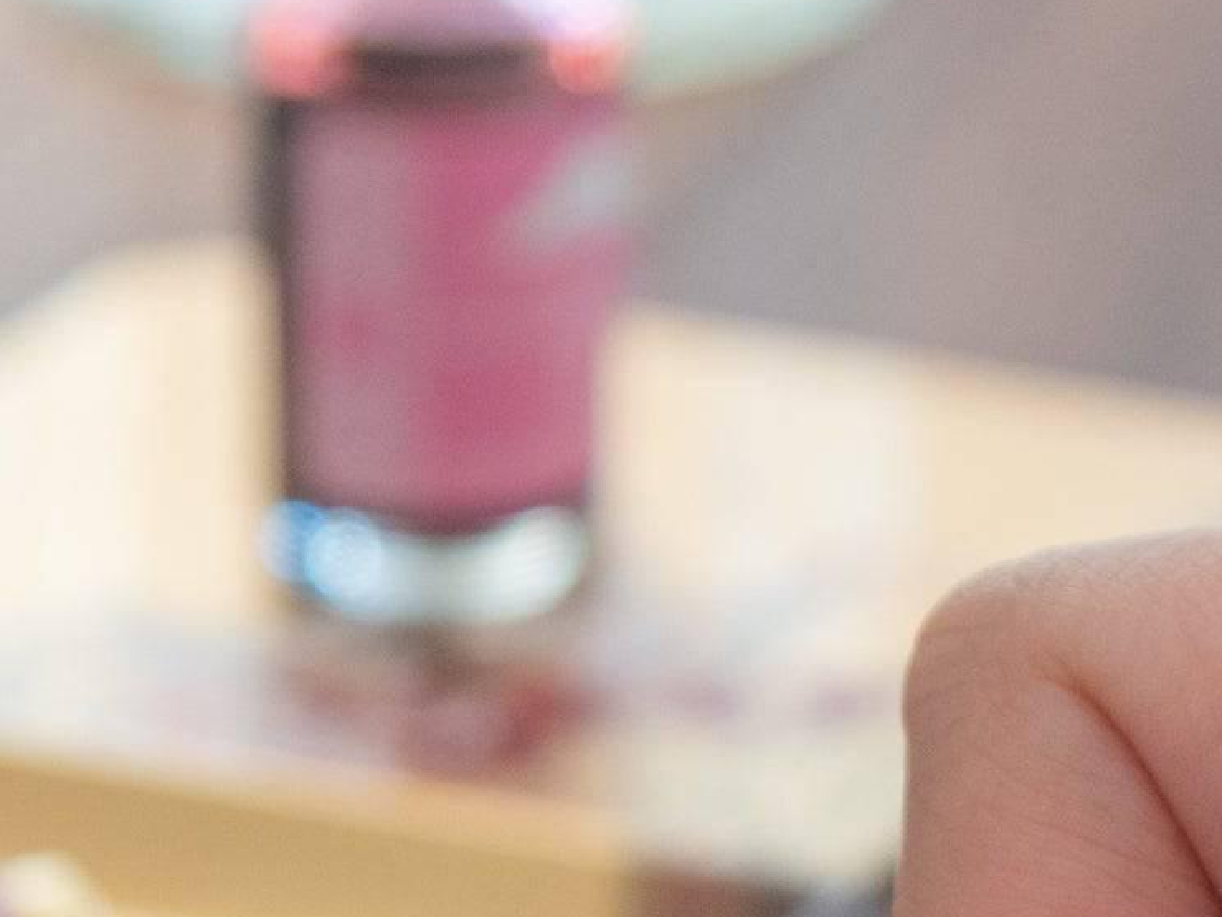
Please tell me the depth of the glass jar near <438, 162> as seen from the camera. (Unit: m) ~0.425 m
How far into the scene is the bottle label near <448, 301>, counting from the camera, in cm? ~43.3 cm
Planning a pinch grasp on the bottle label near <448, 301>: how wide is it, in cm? ~2.1 cm
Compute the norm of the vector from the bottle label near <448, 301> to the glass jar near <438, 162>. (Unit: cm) ~1.1 cm
